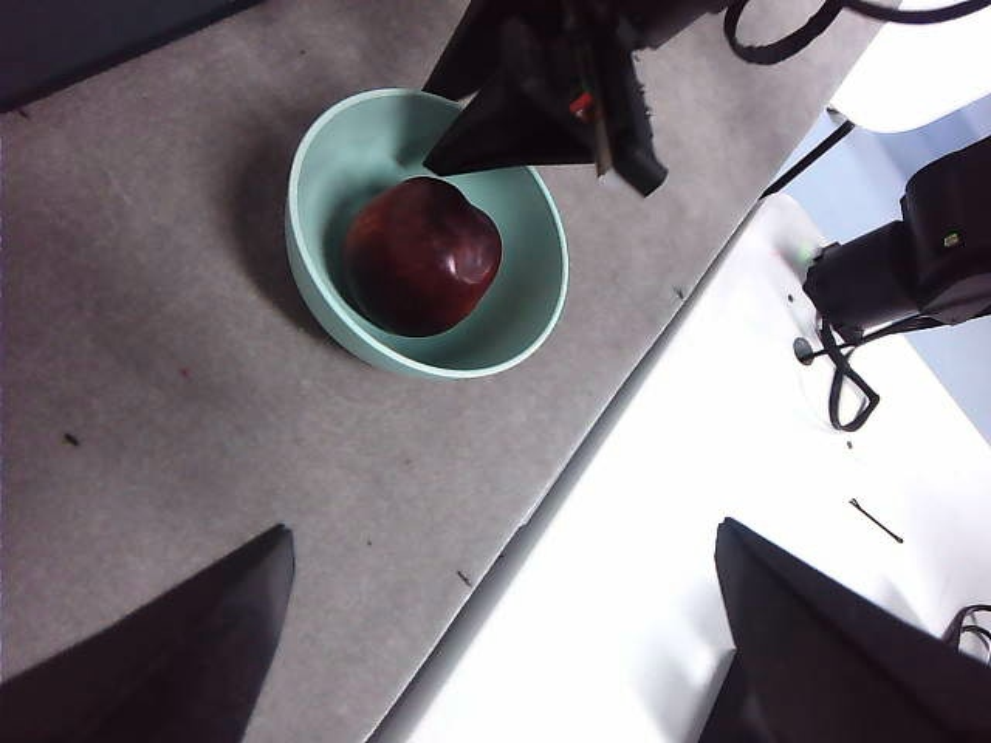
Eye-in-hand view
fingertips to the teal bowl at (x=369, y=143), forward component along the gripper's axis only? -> 20.9 cm
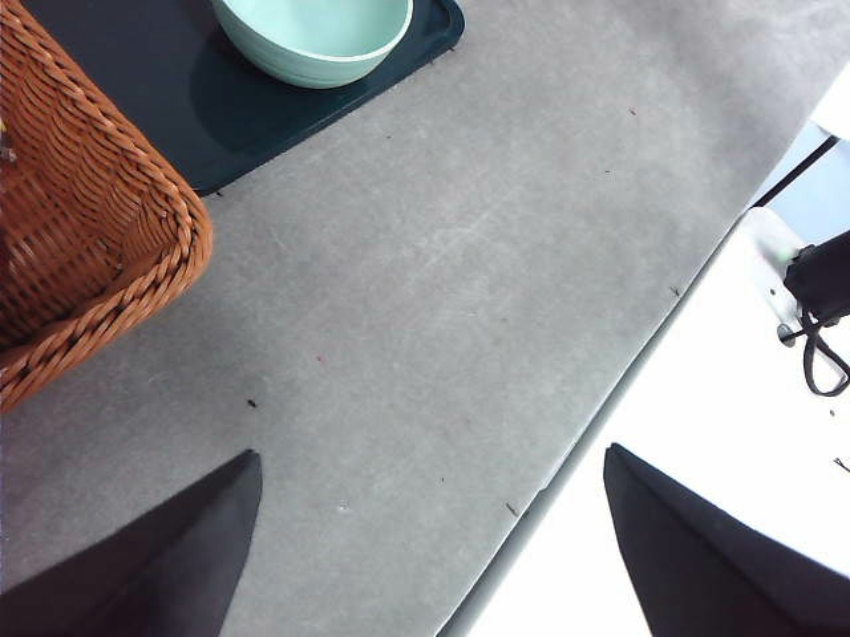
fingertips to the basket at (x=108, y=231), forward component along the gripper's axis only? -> 18.8 cm
